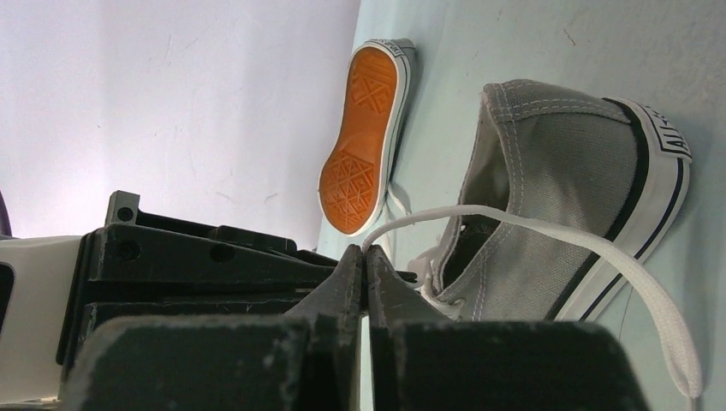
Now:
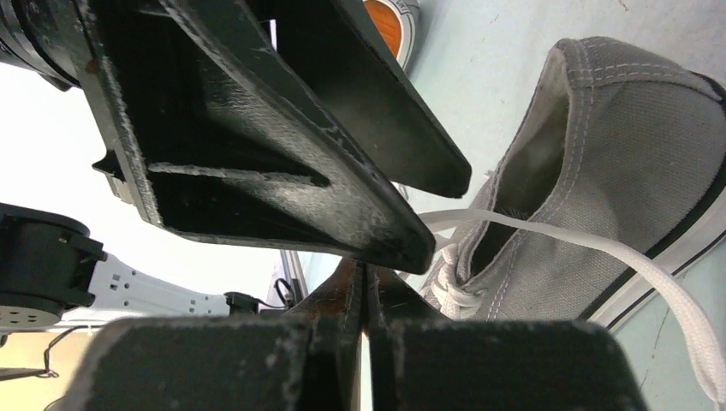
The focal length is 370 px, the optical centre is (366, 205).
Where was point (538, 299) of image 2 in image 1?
[510, 306]
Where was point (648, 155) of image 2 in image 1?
[573, 172]
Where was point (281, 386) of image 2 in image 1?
on the gripper
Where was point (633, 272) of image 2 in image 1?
[582, 274]
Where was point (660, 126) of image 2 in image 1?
[576, 148]
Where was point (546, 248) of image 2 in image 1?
[512, 259]
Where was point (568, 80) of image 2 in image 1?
[492, 117]
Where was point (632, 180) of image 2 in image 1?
[565, 194]
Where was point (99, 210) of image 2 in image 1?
hidden
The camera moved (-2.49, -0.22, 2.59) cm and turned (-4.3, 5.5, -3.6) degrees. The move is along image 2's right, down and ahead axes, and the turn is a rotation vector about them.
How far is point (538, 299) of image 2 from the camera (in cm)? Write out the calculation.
Same point in image 1: (510, 306)
Lens distortion: small
Corrected for the turn = (510, 306) rotated by (4.3, -5.5, 3.6) degrees = (463, 281)
Parallax in x = 463 - 538 = -75 px
Pixels from centre = 463 - 366 = 97 px
Depth = (focal length * move right - pixels from centre * move ahead) / parallax = (370 * (-2.49) - 97 * 2.59) / (-75) = (-921.3 - 251.23) / (-75) = -1172.53 / (-75) = 15.6 cm
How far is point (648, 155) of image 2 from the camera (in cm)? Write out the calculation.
Same point in image 1: (573, 172)
Lens distortion: small
Corrected for the turn = (573, 172) rotated by (4.3, -5.5, 3.6) degrees = (532, 158)
Parallax in x = 532 - 648 = -116 px
Pixels from centre = 532 - 366 = 166 px
Depth = (focal length * move right - pixels from centre * move ahead) / parallax = (370 * (-2.49) - 166 * 2.59) / (-116) = (-921.3 - 429.94) / (-116) = -1351.24 / (-116) = 11.6 cm
